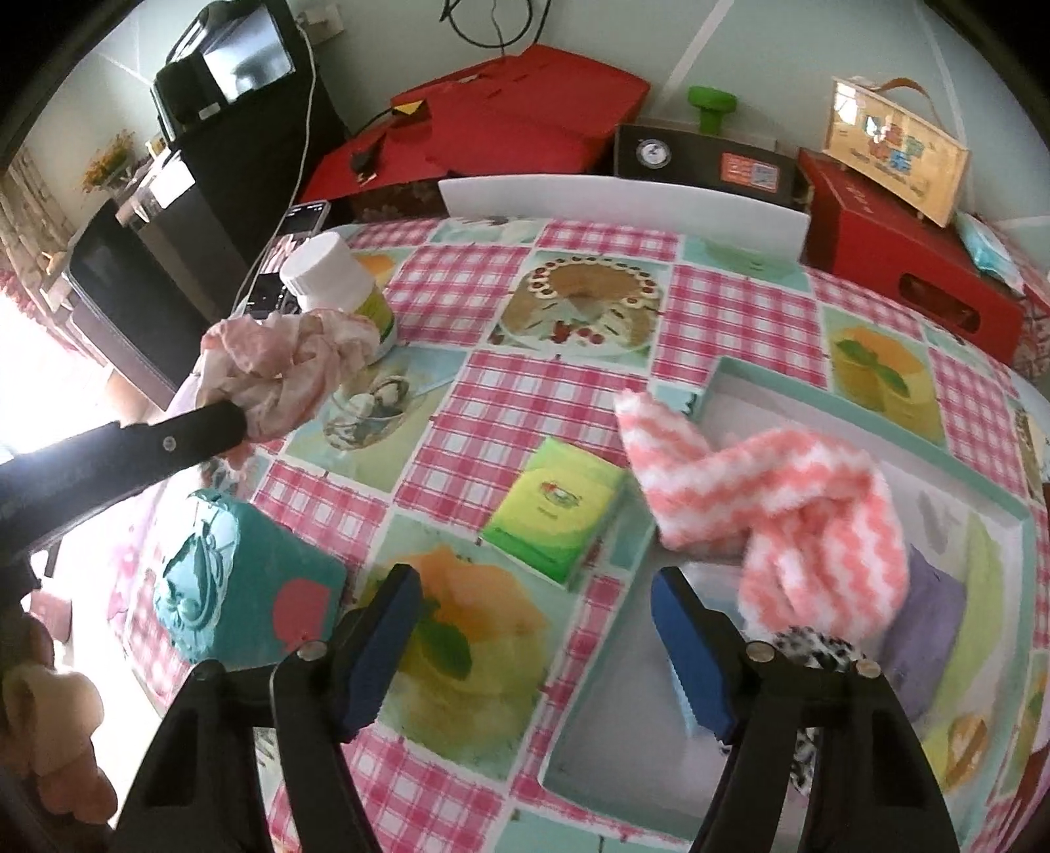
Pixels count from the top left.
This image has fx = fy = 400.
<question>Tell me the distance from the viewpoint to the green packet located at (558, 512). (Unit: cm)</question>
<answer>About 18.4 cm.</answer>
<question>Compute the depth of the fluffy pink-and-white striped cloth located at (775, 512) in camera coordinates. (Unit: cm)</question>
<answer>About 14.9 cm from the camera.</answer>
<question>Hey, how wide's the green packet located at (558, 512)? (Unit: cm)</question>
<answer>About 4.8 cm.</answer>
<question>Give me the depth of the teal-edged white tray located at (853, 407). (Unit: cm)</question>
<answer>17.5 cm from the camera.</answer>
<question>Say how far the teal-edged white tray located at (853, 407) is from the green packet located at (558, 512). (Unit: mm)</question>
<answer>approx 180 mm</answer>
